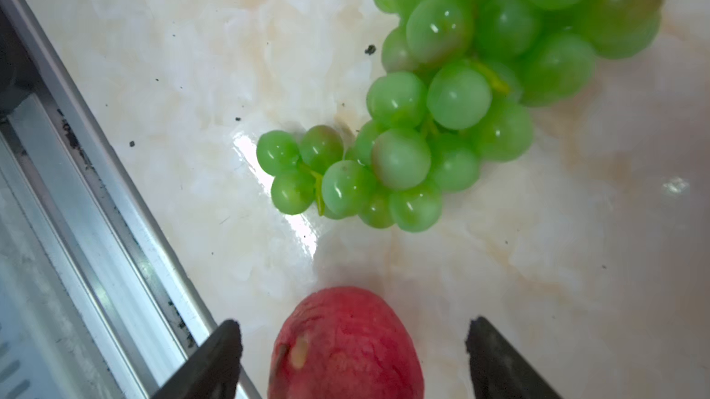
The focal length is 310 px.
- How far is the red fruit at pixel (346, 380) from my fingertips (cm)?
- Around 1.1 cm
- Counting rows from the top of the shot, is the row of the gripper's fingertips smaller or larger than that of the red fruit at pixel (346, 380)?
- Smaller
